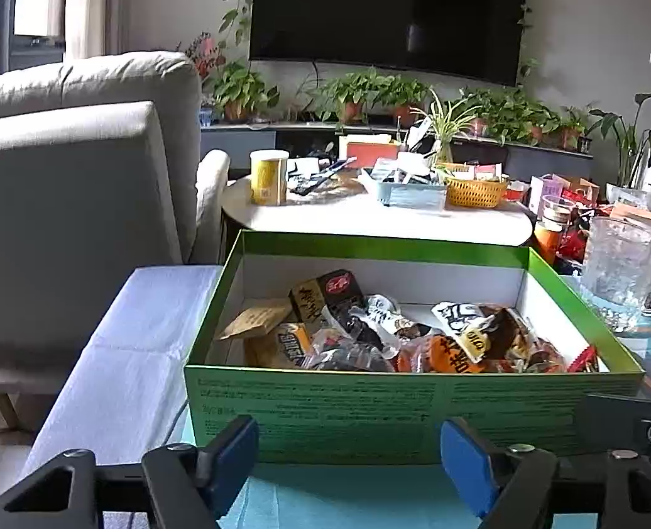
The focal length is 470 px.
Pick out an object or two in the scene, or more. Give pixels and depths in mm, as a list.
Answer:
- green box (409,411): 244 mm

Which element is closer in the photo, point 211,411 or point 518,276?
point 211,411

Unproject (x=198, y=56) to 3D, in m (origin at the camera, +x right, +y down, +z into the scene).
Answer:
(-0.686, -1.137, 2.319)

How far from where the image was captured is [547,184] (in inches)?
97.39

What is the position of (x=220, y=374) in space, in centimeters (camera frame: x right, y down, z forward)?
(-5.4, 5.5, 23.3)

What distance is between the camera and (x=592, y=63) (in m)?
2.630

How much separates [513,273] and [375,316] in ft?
0.510

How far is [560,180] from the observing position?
2.528 meters

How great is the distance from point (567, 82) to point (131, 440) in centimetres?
323.8

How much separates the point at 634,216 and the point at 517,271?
599mm

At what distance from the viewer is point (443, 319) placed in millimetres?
305

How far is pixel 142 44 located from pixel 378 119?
139.7 cm

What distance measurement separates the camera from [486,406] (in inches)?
9.55

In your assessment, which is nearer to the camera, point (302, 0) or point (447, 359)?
point (447, 359)

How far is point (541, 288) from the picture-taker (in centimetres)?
39.6

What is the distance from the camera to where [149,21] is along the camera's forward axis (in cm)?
224.8

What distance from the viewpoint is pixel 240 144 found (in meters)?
2.410

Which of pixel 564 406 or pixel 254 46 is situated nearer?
pixel 564 406
